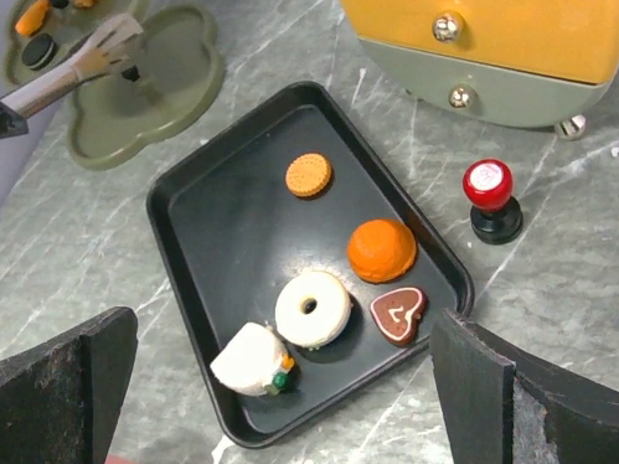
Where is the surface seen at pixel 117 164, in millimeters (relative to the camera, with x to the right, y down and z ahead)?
(-253, -89, 708)

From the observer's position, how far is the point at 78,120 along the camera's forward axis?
780mm

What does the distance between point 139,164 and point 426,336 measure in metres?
0.444

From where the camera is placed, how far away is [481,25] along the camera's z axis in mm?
389

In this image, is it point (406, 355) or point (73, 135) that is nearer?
point (406, 355)

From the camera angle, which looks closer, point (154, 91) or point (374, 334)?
point (374, 334)

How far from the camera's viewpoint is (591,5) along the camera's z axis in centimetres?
32.9

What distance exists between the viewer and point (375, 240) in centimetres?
47.4

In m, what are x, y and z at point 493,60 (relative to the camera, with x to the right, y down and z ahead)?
(0.139, -0.129, 0.412)

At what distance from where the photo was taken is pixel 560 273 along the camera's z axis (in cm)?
42.0

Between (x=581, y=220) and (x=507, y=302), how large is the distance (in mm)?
89

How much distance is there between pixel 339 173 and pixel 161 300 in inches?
9.07

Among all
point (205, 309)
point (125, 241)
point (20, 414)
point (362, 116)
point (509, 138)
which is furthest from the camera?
point (125, 241)

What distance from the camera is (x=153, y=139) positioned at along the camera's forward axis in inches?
27.32

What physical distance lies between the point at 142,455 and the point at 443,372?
17.34 inches

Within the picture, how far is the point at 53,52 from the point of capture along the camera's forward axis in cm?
64.1

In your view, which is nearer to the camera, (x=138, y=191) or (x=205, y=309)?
(x=205, y=309)

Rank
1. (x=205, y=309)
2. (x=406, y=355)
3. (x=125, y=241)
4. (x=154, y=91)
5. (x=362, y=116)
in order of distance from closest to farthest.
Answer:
(x=406, y=355), (x=205, y=309), (x=362, y=116), (x=125, y=241), (x=154, y=91)

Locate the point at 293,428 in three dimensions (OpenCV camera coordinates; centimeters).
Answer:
(-1.3, 15.7, 42.2)

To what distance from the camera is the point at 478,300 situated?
1.427 ft

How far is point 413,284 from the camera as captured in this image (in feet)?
1.521

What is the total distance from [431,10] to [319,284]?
23.5cm

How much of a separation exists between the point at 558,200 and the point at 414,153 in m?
0.141
